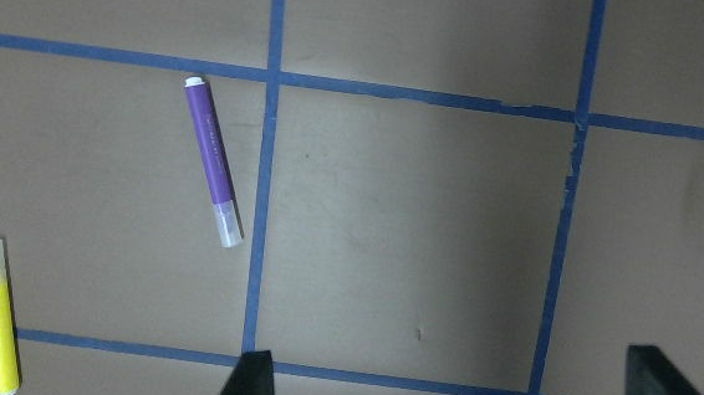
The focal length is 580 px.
* **distance from camera to the slim purple pen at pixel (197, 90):** 0.43 metres.
* **side shift to align with the slim purple pen:** Left 0.17 metres.
* **Hand cam up/down from the gripper's centerline for the slim purple pen:** Up.
